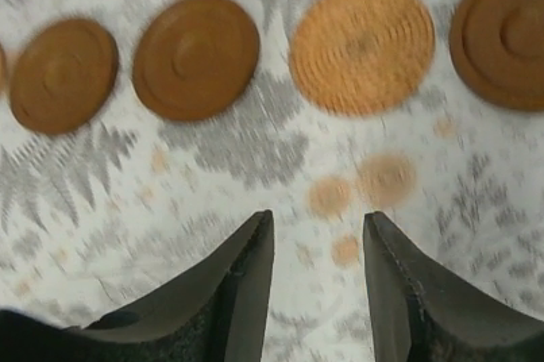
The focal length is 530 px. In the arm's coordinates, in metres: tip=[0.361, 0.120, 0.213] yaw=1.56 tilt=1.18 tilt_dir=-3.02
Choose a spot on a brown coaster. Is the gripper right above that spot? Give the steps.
Brown coaster: at (362, 47)
Spot straight below the gripper: (417, 274)
Gap right in the image ~ -0.030 m
Gap up in the image ~ 0.159 m
Image right, in the arm's axes = (cos(yaw), sin(yaw)) = (cos(1.56), sin(1.56)) = (0.011, 1.000)
Image up, in the arm's axes = (-sin(yaw), cos(yaw)) = (-1.000, 0.011)
Move = gap right * image right + gap up * image up = -0.030 * (0.011, 1.000) + 0.159 * (-1.000, 0.011) = (-0.159, -0.028) m
New position = tip + move = (0.361, 0.120) + (-0.159, -0.028) = (0.202, 0.092) m
Length of the move = sqrt((-0.159)**2 + (-0.028)**2) = 0.161 m
Lined up (within 0.02 m)? 0.161 >= 0.02, so no
